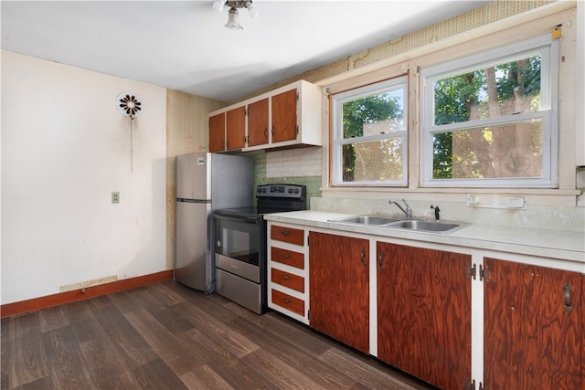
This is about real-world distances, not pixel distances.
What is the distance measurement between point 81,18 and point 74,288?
2519 mm

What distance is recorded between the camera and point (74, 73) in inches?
112

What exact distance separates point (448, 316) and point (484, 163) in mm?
1192

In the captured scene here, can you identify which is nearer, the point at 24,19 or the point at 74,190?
the point at 24,19

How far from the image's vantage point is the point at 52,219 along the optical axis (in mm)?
2717

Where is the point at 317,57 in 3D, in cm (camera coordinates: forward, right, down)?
(269, 25, -135)

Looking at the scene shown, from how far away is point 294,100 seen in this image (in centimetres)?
278

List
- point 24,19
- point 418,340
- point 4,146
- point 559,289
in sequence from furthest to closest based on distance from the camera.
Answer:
point 4,146
point 24,19
point 418,340
point 559,289

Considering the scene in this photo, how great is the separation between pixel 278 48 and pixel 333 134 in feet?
3.22

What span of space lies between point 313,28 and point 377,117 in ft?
3.22

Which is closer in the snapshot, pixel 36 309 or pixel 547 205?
pixel 547 205

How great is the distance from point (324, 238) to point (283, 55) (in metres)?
1.80

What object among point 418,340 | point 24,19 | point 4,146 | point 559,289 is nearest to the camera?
point 559,289

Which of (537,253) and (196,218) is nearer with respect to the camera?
(537,253)

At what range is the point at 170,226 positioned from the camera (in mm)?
3576

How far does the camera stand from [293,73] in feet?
10.2

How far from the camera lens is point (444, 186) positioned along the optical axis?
85.7 inches

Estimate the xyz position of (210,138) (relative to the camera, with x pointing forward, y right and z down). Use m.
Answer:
(3.91, -1.16, -0.81)

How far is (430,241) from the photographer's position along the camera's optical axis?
1.56m

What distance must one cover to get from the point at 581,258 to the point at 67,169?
3.90 metres

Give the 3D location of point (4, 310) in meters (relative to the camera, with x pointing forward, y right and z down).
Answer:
(2.49, -2.61, 1.04)

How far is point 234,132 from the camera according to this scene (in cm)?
348

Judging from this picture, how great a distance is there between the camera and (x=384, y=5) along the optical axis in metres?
1.92
